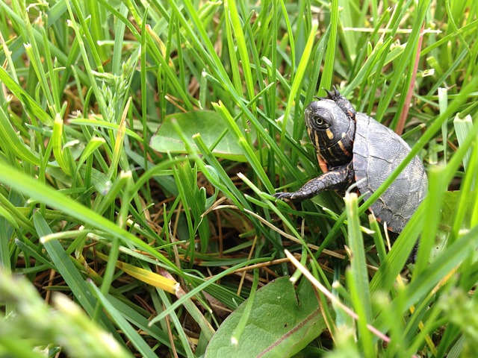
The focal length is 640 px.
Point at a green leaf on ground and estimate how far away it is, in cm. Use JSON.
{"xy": [193, 127], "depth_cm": 13.3}
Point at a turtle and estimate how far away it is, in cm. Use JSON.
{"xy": [360, 160], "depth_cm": 12.6}
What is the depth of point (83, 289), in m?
0.106
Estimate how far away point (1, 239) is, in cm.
11.0
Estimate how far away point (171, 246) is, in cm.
12.0
